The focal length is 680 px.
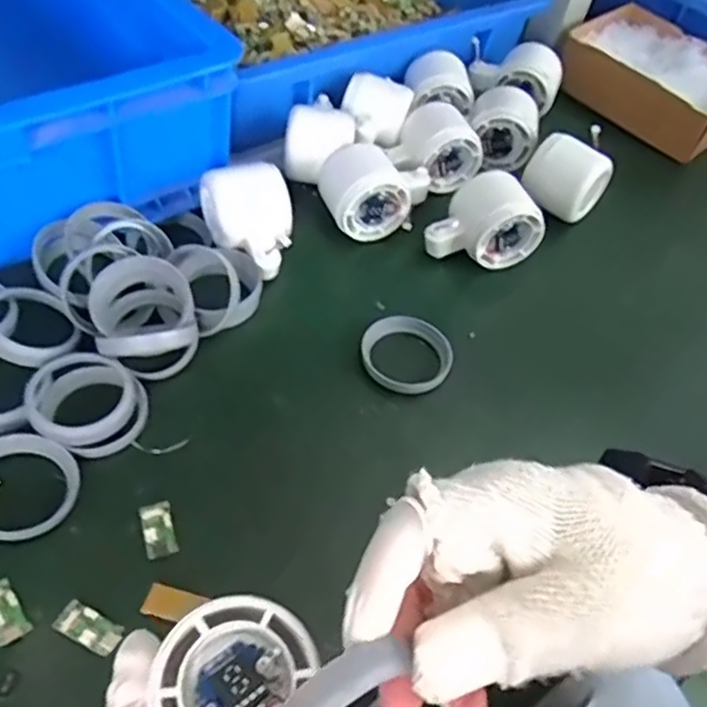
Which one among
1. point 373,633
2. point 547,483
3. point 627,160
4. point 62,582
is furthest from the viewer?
point 627,160

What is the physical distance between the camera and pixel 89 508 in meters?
0.37

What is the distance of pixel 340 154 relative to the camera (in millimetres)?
530

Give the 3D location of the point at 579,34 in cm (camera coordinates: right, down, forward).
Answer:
(23.1, -32.6, 69.8)

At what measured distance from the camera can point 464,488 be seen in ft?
0.75

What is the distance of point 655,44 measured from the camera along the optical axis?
74.0cm

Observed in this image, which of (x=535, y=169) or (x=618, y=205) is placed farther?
(x=618, y=205)

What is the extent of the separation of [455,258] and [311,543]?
256mm

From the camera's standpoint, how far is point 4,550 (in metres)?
0.35

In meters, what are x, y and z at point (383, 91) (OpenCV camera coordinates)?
(0.026, -0.222, 0.579)

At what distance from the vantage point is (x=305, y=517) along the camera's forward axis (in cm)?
39.1

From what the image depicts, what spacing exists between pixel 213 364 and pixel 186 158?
16.9cm

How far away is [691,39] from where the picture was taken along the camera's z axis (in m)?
0.74

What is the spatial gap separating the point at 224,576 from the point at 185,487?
0.189 ft

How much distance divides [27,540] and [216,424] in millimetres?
118

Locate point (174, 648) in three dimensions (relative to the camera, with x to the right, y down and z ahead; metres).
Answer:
(-0.061, 0.101, 0.233)

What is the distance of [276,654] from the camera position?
0.24 meters

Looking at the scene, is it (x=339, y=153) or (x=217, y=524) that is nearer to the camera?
(x=217, y=524)

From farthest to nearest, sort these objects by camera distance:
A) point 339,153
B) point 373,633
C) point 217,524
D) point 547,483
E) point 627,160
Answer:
1. point 627,160
2. point 339,153
3. point 217,524
4. point 547,483
5. point 373,633

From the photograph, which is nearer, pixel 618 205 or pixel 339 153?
pixel 339 153

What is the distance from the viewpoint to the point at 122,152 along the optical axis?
0.46 m

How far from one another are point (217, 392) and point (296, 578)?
126 mm
